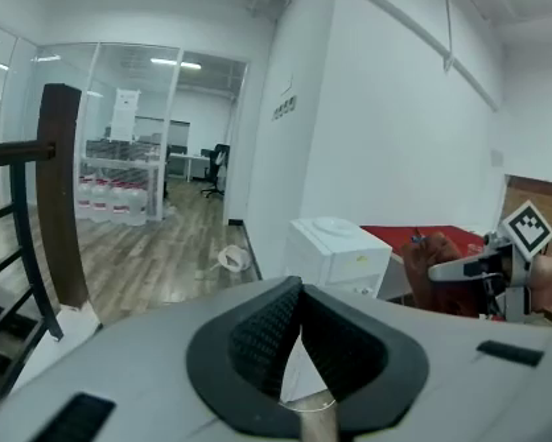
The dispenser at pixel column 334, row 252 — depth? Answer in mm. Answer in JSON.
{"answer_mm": 551}
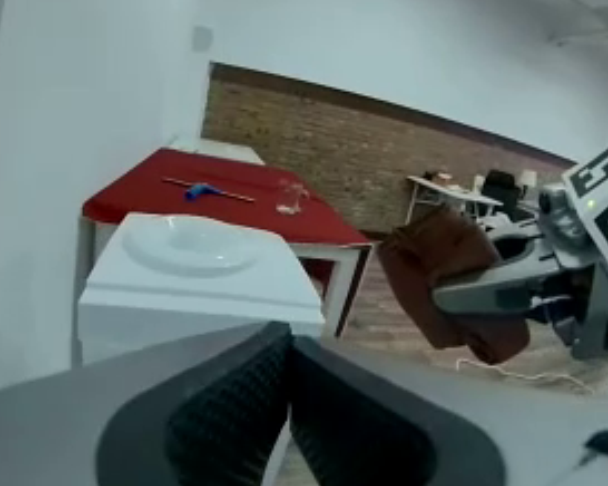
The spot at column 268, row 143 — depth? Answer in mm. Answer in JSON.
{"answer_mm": 2894}
